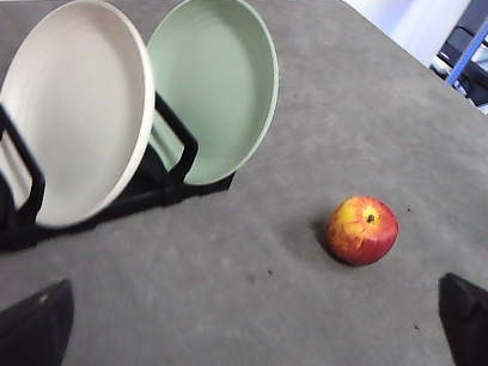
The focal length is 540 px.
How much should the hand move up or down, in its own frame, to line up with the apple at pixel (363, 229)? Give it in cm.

Go 16.9 centimeters down.

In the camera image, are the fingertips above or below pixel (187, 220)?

The fingertips appear below pixel (187, 220) in the camera image.

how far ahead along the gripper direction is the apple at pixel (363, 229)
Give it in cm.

Still 39.9 centimeters.

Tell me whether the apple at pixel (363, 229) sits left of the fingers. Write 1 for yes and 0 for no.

0

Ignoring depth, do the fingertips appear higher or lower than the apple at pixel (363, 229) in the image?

In the image, the fingertips appear lower than the apple at pixel (363, 229).

